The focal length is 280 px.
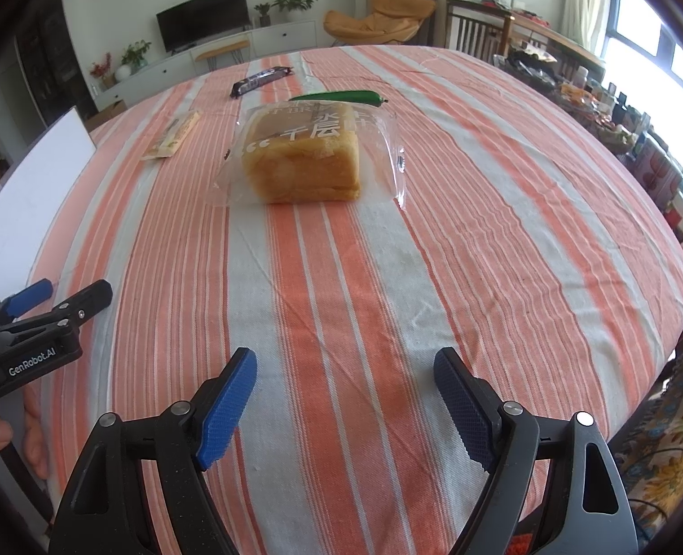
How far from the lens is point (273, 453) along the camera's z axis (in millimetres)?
100

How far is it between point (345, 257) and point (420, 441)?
101 millimetres

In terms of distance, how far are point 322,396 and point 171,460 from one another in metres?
0.07

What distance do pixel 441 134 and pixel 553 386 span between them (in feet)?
0.73

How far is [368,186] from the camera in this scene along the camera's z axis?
0.18 meters

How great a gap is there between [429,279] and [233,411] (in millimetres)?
112

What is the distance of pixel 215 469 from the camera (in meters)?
0.09

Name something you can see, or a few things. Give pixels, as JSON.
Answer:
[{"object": "green packet", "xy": [340, 97]}]

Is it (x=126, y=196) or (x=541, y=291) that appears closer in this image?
(x=541, y=291)

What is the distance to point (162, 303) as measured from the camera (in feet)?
0.46

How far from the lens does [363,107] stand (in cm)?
16.4

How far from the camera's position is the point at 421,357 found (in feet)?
0.39

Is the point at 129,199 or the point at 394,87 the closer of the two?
the point at 129,199

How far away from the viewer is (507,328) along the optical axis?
0.12 meters

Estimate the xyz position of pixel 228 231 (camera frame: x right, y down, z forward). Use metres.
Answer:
(-0.073, -0.030, 0.166)

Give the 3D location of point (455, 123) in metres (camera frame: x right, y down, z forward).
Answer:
(0.116, -0.157, 0.234)

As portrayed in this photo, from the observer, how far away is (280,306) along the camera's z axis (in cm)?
13.7
